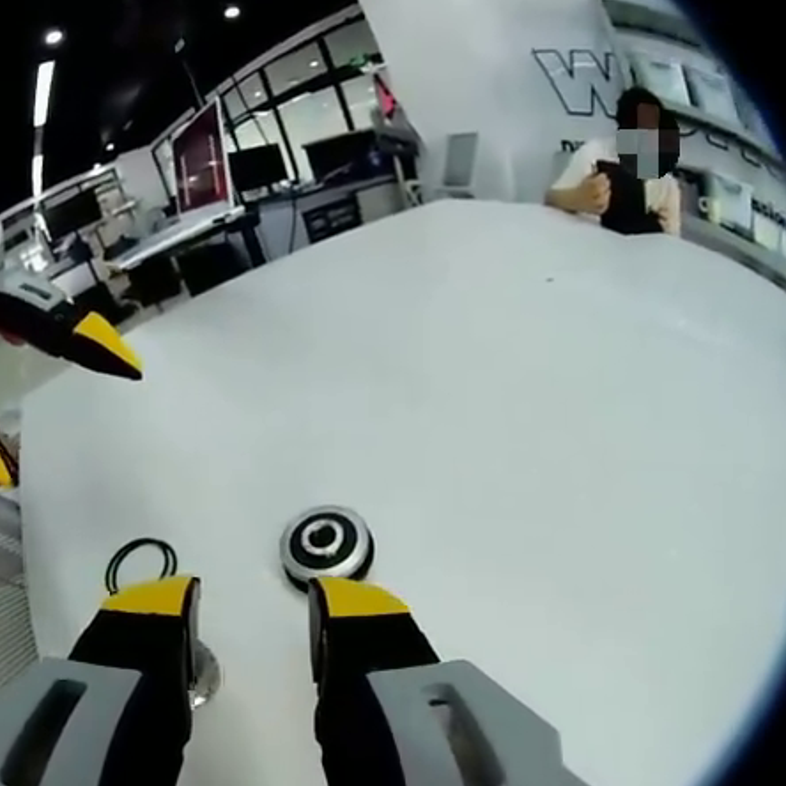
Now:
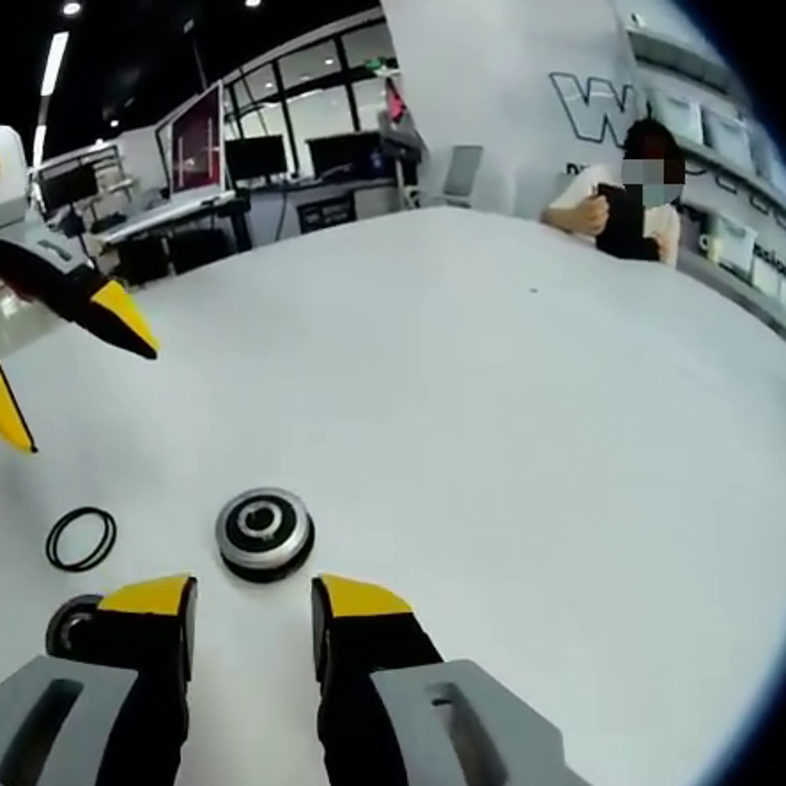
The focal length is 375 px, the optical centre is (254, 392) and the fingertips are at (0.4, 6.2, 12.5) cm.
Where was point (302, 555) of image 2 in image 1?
[363, 569]
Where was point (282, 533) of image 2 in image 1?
[344, 550]
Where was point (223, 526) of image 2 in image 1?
[287, 546]
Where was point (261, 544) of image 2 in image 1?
[324, 561]
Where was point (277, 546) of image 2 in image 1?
[340, 562]
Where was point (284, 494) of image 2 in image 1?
[343, 511]
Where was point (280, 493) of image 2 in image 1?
[339, 510]
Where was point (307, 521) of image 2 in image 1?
[366, 536]
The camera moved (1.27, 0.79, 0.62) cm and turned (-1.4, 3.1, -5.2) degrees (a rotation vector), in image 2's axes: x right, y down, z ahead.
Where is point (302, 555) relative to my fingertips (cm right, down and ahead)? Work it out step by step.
In image 1: (363, 569)
Lens distortion: too large to triangulate
Depth by eye ≈ 14.5 cm
Right of the camera ≈ 2.0 cm
Down from the camera ≈ 6.8 cm
From the fingertips = (right, down, depth) - fingertips = (2.0, 6.8, 14.5) - (0.4, 6.2, 12.5) = (1.6, 0.6, 2.0) cm
If I closed now, would that point be between the fingertips? no
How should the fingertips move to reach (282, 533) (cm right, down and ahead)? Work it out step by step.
In image 1: (344, 550)
Lens distortion: too large to triangulate
Depth by eye ≈ 14.7 cm
Right of the camera ≈ 1.1 cm
Down from the camera ≈ 5.8 cm
From the fingertips = (right, down, depth) - fingertips = (1.1, 5.8, 14.7) - (0.4, 6.2, 12.5) = (0.7, -0.4, 2.2) cm
If I closed now, would that point be between the fingertips? no
